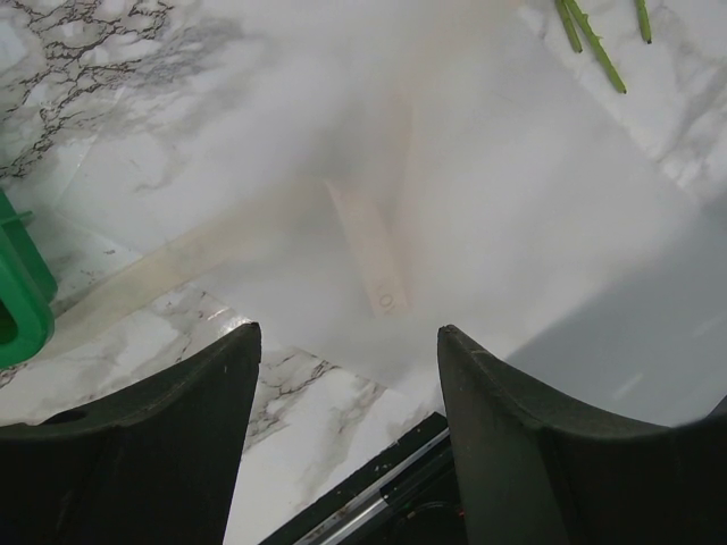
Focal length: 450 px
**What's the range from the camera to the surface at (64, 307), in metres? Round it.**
0.26 metres

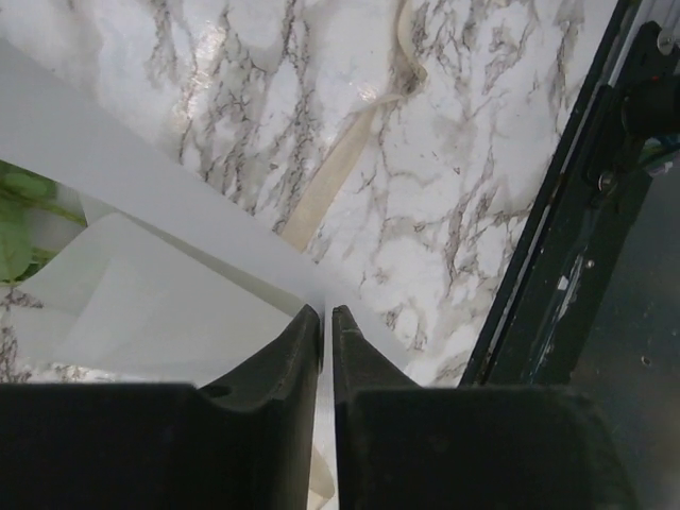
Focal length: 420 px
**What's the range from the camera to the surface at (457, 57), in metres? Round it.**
0.39 metres

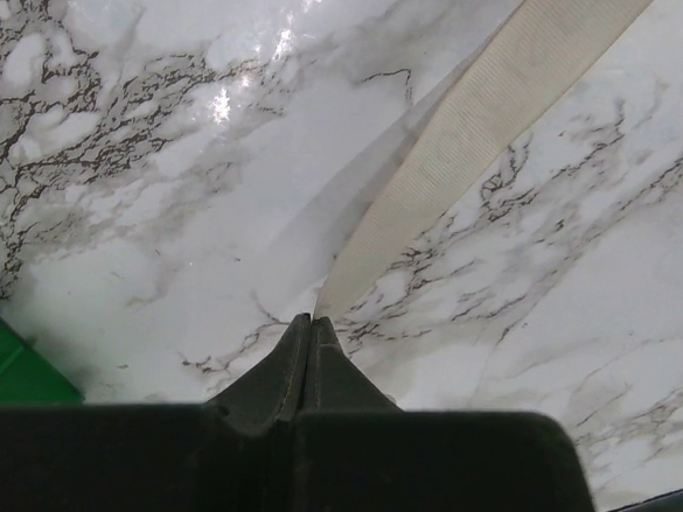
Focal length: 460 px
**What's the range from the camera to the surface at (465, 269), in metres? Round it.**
0.17 metres

